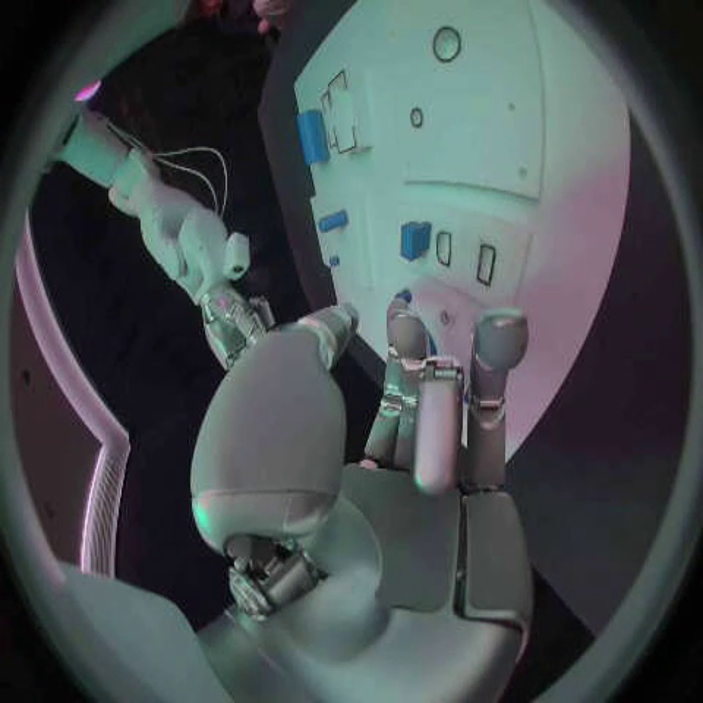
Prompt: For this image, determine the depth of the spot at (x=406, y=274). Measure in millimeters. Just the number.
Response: 190

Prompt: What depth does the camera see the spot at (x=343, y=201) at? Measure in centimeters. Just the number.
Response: 23.0

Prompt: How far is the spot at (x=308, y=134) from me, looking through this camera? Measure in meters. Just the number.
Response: 0.186

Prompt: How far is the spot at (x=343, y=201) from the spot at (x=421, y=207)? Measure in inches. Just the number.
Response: 5.1

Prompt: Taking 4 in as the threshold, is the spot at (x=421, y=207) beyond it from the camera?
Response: yes

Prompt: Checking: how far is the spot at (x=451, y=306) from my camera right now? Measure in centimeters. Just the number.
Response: 15.3

